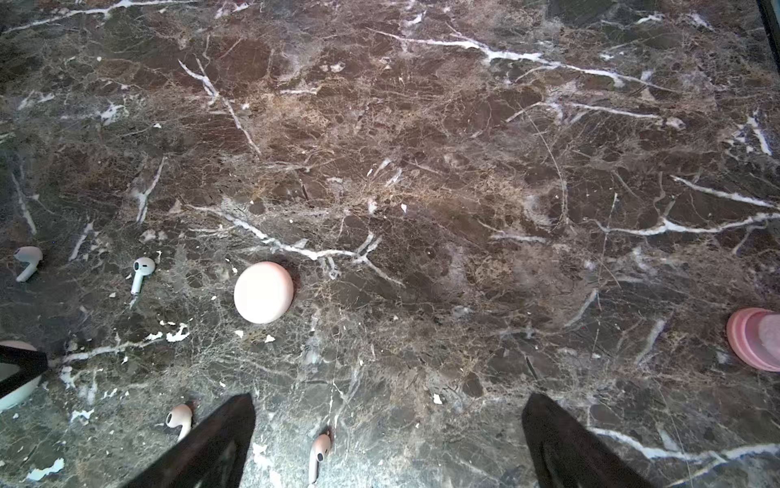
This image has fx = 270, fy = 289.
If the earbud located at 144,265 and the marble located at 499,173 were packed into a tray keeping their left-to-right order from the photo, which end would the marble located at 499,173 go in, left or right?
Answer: right
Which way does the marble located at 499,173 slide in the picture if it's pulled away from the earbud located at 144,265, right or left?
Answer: right
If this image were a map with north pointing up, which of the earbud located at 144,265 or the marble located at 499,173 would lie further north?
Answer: the marble
